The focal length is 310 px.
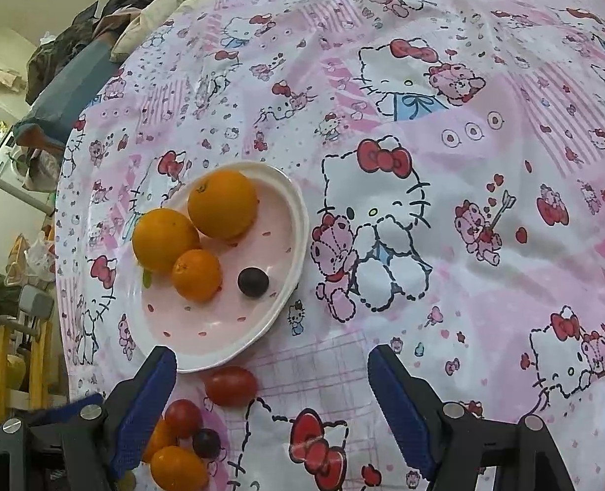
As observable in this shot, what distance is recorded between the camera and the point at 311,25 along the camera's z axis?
36.1 centimetres

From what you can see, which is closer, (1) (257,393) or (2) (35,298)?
(1) (257,393)

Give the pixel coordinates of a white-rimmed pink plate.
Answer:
[251, 320]

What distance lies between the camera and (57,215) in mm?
393

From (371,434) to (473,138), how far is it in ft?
0.718

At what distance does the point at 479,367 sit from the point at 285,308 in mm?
138

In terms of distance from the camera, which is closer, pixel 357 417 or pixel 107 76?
pixel 357 417

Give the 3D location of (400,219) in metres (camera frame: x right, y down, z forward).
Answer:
(0.067, -0.019, 0.202)

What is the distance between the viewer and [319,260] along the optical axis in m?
0.222

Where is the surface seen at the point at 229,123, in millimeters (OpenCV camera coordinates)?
(-83, -146, 333)

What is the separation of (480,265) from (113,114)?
1.908 ft

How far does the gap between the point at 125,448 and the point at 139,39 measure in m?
0.920

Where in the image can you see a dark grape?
(206, 443)

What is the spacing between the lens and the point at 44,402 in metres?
0.874

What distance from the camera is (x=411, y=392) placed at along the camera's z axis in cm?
8.1

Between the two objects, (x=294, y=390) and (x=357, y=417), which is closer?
(x=357, y=417)

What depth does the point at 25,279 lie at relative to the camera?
1368mm

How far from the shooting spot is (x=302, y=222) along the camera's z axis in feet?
0.725

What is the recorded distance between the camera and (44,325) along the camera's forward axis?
1.034m
